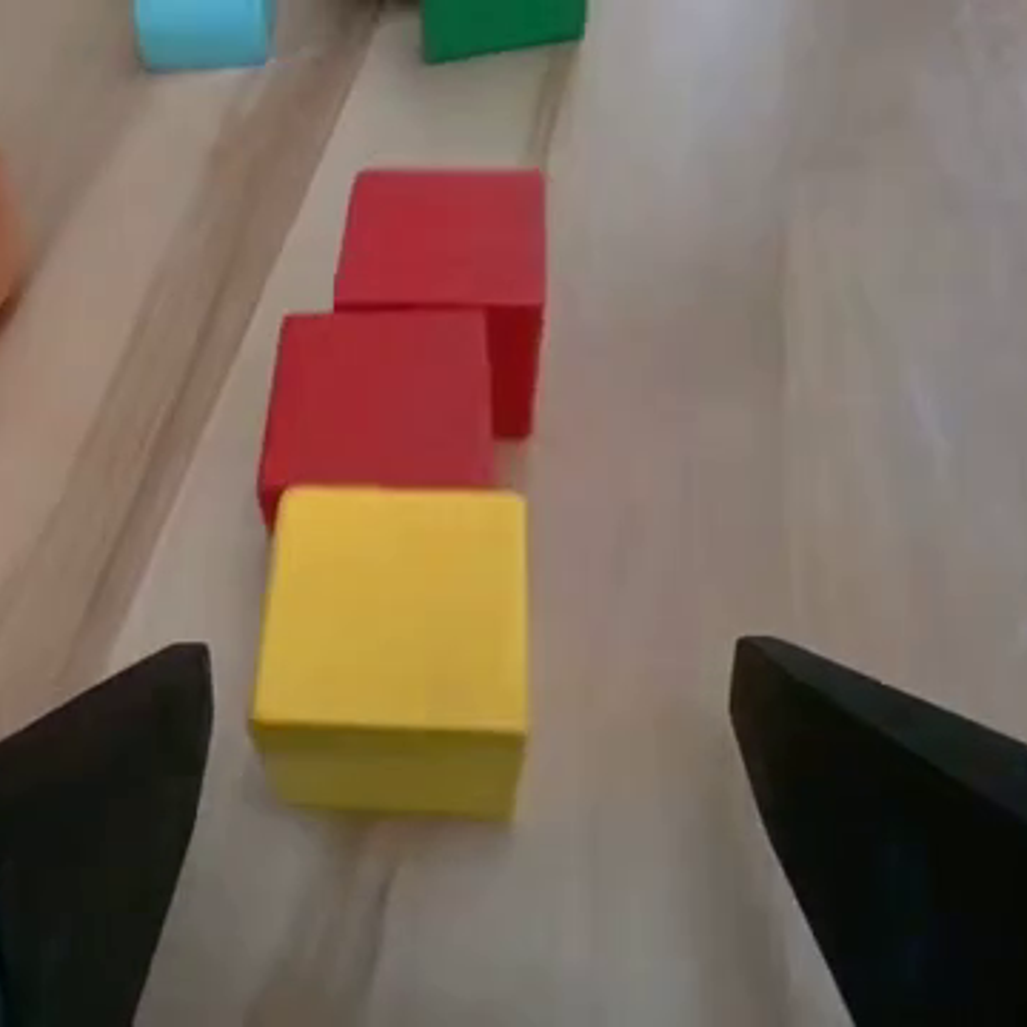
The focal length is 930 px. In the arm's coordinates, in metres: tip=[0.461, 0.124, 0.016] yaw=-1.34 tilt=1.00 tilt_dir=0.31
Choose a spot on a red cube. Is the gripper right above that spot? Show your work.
Red cube: at (375, 409)
Going straight down, the gripper lands at: (478, 673)
Gap right in the image ≈ -0.011 m
Gap up in the image ≈ 0.032 m
Image right, in the arm's axes = (cos(yaw), sin(yaw)) = (cos(-1.34), sin(-1.34)) = (0.229, -0.973)
Image up, in the arm's axes = (-sin(yaw), cos(yaw)) = (0.973, 0.229)
Move = gap right × image right + gap up × image up = -0.011 × (0.229, -0.973) + 0.032 × (0.973, 0.229) = (0.029, 0.018) m
Goal = tip + move = (0.461, 0.124) + (0.029, 0.018) = (0.490, 0.142) m
Distance to move = √(0.029² + 0.018²) = 0.034 m
Lined up (within 0.02 m)? 0.034 ≥ 0.02, so no
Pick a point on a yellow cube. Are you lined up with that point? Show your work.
Yellow cube: at (389, 643)
Going straight down, the gripper lands at: (478, 673)
Gap right in the image ≈ -0.009 m
Gap up in the image ≈ -0.002 m
Image right, in the arm's axes = (cos(yaw), sin(yaw)) = (cos(-1.34), sin(-1.34)) = (0.229, -0.973)
Image up, in the arm's axes = (-sin(yaw), cos(yaw)) = (0.973, 0.229)
Move = gap right × image right + gap up × image up = -0.009 × (0.229, -0.973) + (-0.002) × (0.973, 0.229) = (-0.004, 0.008) m
Goal = tip + move = (0.461, 0.124) + (-0.004, 0.008) = (0.457, 0.132) m
Distance to move = √((-0.004)² + 0.008²) = 0.009 m
Lined up (within 0.02 m)? 0.009 < 0.02, so yes
